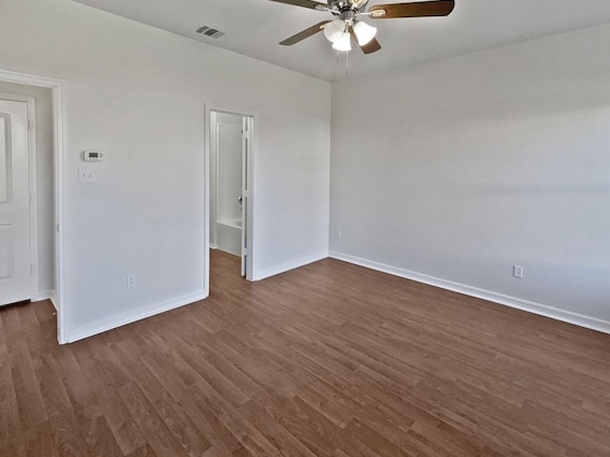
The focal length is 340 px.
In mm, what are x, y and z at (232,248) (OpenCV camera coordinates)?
(-1245, 340, 5731)

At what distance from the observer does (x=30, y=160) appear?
132 inches

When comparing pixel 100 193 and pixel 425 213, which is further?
pixel 425 213

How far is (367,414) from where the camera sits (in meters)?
2.11

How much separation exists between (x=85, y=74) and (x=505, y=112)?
406cm

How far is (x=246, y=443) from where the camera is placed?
1.86 metres

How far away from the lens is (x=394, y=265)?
4809mm

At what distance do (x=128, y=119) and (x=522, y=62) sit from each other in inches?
154

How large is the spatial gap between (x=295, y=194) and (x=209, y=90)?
184 cm

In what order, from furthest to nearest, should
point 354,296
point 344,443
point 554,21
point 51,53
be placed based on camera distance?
point 354,296 → point 554,21 → point 51,53 → point 344,443

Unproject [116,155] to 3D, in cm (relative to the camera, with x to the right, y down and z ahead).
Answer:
(-168, -65, 294)

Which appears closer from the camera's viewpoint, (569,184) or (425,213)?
(569,184)

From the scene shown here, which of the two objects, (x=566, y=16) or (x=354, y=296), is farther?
(x=354, y=296)

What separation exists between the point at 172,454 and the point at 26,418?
97 cm

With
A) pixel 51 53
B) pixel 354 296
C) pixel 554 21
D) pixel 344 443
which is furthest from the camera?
pixel 354 296

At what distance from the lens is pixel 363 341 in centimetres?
298

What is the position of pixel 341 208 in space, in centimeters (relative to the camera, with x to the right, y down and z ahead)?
(57, -32, 536)

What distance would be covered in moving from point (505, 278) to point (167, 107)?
4019 millimetres

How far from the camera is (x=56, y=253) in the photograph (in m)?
2.79

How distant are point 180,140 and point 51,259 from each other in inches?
77.5

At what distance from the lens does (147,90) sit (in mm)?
3088

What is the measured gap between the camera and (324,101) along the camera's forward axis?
5146 mm

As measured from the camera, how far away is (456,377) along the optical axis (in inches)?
99.3
